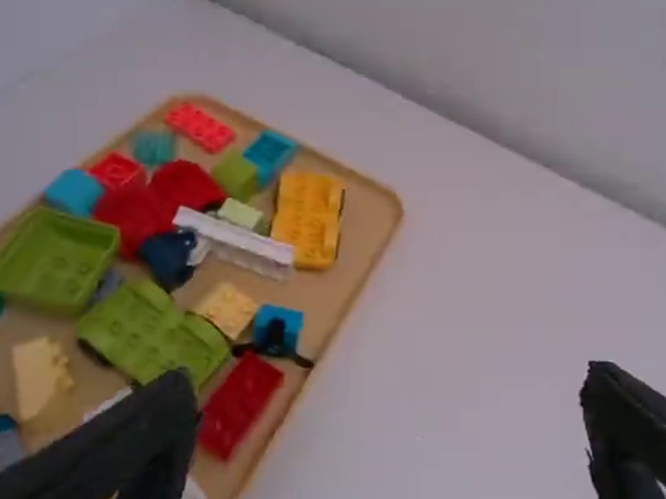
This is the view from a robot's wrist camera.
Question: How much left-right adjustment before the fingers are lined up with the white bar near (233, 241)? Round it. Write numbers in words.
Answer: five inches to the left

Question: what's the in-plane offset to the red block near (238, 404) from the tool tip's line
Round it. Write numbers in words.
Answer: four inches to the left, seven inches down

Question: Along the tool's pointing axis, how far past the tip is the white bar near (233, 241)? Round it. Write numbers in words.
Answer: ten inches

